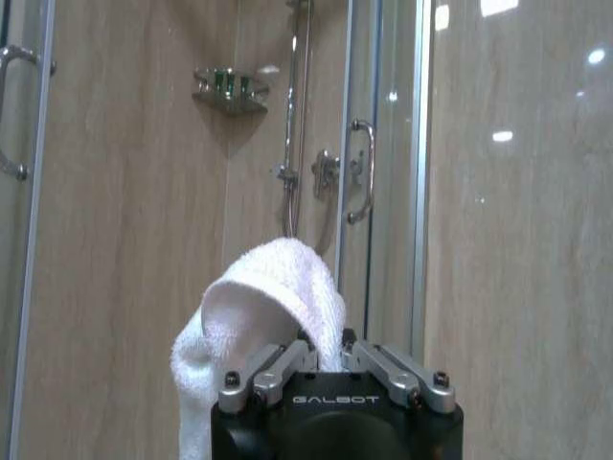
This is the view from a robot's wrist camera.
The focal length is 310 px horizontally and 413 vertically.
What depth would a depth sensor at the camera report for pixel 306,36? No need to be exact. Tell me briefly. About 114 cm.
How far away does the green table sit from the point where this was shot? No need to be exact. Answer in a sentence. I don't see the green table anywhere in the frame.
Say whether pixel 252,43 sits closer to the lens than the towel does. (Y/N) N
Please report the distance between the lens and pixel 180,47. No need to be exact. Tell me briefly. Maybe 113 cm.
